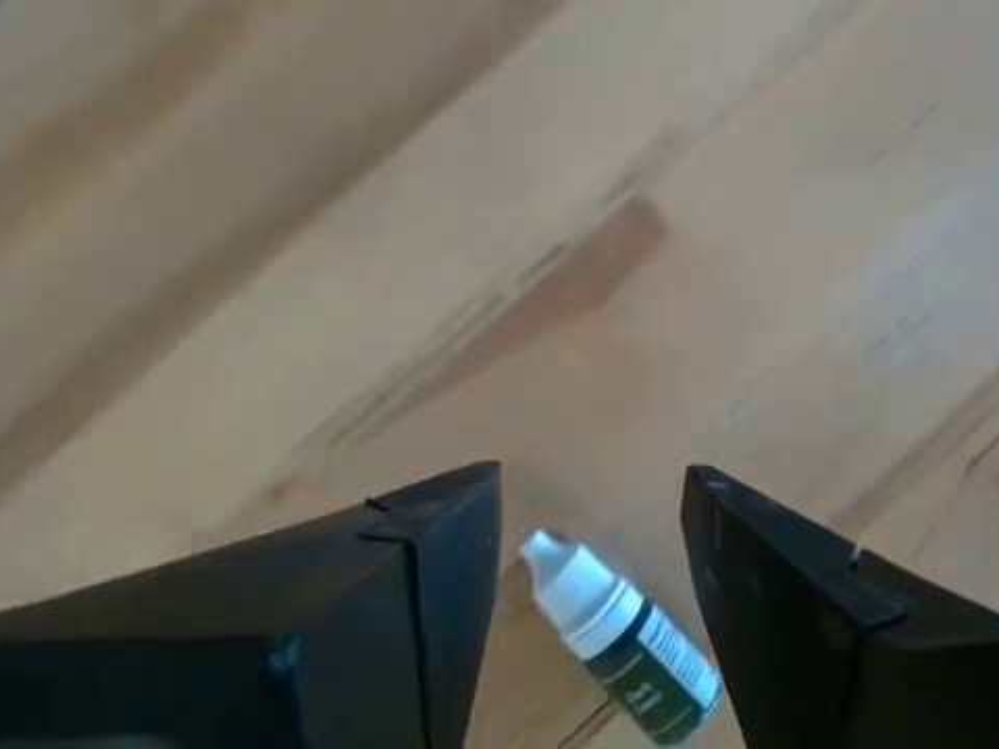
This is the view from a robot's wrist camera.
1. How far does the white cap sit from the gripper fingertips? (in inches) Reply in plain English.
The gap is 1.3 inches.
